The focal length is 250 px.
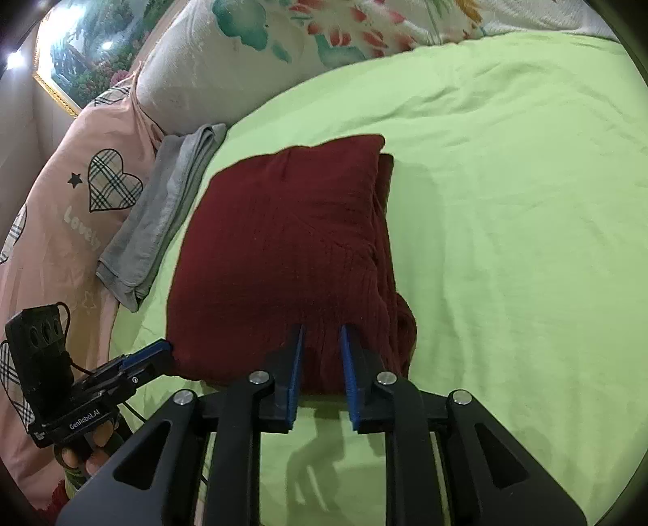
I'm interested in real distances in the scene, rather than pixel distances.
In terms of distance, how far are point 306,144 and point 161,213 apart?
0.374m

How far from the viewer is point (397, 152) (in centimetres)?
24.2

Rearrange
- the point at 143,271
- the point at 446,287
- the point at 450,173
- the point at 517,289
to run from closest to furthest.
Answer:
the point at 517,289 → the point at 446,287 → the point at 450,173 → the point at 143,271

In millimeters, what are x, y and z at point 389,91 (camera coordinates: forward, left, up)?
(278, -93, 252)

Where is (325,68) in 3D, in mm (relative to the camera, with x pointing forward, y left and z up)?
(387, -5, 409)

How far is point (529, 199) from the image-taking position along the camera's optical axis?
0.138m

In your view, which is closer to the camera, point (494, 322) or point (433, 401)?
point (433, 401)

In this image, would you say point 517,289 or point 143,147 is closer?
point 517,289

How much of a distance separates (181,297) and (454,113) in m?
0.333

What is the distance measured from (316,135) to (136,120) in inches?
24.77

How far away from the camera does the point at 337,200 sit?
0.533 feet

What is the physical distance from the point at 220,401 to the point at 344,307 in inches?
2.99

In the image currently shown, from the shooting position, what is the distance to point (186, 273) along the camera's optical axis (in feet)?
0.632

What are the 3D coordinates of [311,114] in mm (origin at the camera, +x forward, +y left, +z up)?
(351, 19, 254)

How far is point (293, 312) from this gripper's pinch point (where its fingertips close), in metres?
0.024

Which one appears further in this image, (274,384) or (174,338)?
(174,338)

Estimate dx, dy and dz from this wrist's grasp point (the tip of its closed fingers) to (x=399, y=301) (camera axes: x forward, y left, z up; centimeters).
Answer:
(3.3, -5.0, 1.7)

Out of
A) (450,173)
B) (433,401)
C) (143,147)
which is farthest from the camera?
(143,147)

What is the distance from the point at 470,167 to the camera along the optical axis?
0.605ft

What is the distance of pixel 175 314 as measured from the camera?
18.1 centimetres

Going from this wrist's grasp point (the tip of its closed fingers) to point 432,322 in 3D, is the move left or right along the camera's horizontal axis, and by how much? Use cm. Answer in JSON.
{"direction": "right", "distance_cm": 7.0}

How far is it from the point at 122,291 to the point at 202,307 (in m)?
0.439

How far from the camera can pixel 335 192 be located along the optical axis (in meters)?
0.168

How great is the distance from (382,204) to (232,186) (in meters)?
0.156

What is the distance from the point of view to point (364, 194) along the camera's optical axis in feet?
0.528

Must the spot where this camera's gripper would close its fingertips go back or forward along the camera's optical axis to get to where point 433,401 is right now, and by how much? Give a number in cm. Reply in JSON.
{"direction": "back", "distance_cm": 6.2}

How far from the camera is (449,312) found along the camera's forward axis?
5.83 inches
